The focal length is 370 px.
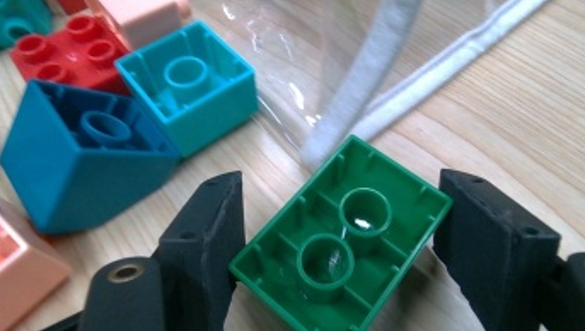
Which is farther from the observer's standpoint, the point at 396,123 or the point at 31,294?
the point at 396,123

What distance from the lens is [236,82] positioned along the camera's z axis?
0.113 metres

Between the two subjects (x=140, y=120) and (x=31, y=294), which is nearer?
(x=31, y=294)

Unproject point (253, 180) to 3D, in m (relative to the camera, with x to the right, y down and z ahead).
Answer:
(-0.013, 0.005, 0.121)

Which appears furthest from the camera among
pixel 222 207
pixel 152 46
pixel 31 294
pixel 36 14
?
pixel 36 14

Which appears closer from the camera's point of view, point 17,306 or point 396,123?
point 17,306

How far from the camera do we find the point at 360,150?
0.283 feet

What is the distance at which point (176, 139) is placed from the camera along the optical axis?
0.111 m

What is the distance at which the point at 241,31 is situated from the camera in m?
0.159

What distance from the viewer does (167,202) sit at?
4.65 inches

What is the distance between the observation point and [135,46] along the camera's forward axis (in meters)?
0.122

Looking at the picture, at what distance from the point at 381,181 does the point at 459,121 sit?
64 mm

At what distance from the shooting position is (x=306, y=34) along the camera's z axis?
0.157 meters

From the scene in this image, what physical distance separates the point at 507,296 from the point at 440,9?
5.54 inches

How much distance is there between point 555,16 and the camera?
0.161 metres

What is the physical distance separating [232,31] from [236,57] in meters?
0.048

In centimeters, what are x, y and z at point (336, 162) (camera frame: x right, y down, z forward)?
(1.0, -0.1, 8.6)

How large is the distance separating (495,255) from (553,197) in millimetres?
69

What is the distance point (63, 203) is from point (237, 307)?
0.173 ft

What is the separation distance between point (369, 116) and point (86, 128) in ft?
0.287

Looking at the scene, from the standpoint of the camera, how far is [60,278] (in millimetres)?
101

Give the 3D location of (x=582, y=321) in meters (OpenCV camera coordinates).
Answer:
(0.040, 0.022, 0.049)

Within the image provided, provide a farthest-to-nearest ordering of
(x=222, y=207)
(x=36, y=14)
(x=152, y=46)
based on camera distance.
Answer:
(x=36, y=14), (x=152, y=46), (x=222, y=207)
